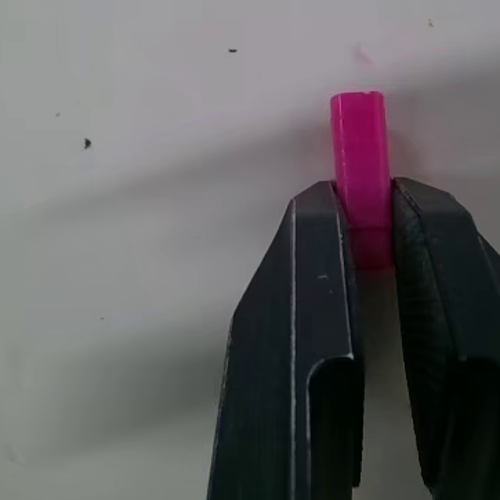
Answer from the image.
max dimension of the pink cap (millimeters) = 30
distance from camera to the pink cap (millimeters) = 94
